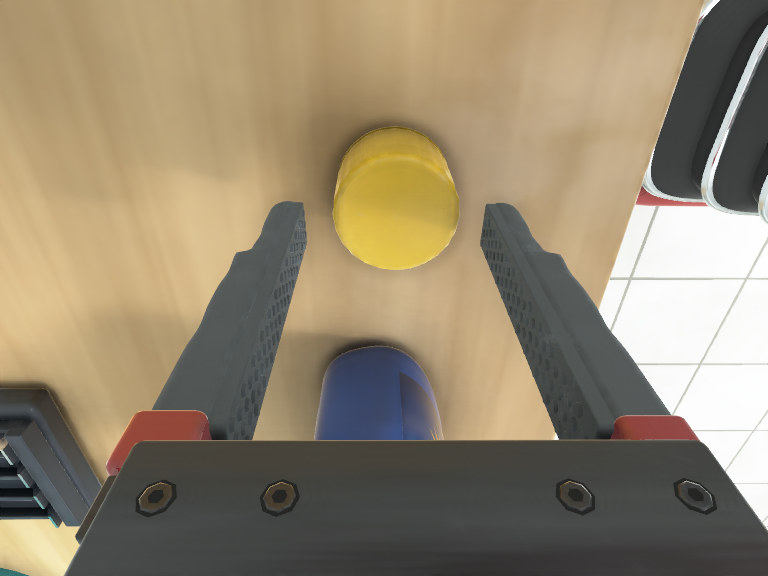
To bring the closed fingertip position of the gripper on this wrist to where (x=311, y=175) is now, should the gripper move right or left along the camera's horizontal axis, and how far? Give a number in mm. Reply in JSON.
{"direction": "left", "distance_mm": 36}

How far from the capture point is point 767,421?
1637mm

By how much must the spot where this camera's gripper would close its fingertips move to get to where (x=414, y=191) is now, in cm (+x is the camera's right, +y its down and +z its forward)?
(0.7, -1.2, 0.0)

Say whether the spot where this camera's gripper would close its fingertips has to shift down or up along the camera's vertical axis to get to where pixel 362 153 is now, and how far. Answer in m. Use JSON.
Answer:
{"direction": "up", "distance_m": 0.027}

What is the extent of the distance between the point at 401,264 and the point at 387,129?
0.184ft

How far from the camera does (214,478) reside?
2.28 inches

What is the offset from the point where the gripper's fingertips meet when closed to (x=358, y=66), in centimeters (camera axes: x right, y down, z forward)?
(-1.4, -6.2, 0.9)

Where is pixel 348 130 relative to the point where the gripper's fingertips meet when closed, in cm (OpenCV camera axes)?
(-1.9, -4.2, 2.2)

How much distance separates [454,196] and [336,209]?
1.74 inches

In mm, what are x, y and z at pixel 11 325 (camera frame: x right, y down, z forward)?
(-200, 20, 242)

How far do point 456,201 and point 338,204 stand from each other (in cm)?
4.4

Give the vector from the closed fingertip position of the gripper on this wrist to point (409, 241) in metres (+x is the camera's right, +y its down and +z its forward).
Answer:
(0.006, 0.006, 0.011)

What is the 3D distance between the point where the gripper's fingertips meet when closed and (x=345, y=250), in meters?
0.06

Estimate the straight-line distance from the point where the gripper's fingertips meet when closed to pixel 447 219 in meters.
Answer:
0.02

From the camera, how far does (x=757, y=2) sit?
66.5 centimetres

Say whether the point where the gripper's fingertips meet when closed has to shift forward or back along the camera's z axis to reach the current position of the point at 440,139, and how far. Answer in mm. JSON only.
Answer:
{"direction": "forward", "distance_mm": 25}

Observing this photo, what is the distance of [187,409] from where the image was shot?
8.0cm

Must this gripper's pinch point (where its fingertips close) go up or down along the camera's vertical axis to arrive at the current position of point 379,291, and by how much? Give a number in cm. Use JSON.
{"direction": "down", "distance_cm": 2.6}

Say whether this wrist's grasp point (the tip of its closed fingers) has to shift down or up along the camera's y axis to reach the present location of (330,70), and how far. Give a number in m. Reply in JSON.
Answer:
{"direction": "up", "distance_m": 0.061}

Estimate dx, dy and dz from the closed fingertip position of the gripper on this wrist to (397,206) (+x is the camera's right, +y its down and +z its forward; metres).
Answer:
(0.001, -0.007, 0.003)
